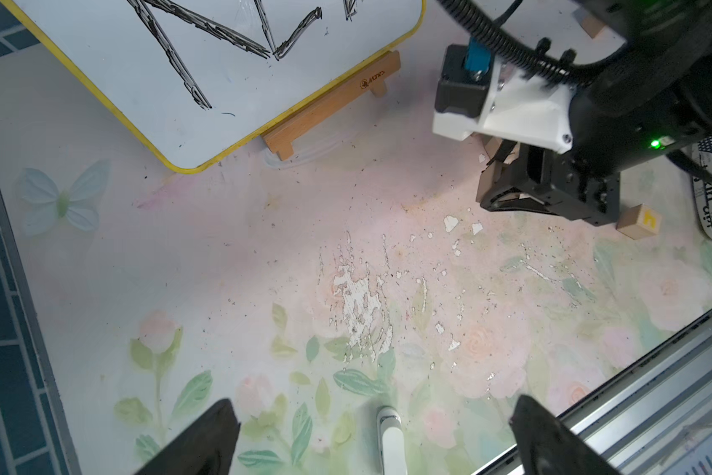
**Question:** Is the wood block at x=639, y=223 to your left, gripper-wise? Return a boolean.
**Answer:** false

**Question:** How far ahead of the fingertips, along the approach axis, is the wood block at x=639, y=223? Roughly is fine. Write numbers in words.
**Answer:** twenty-six centimetres

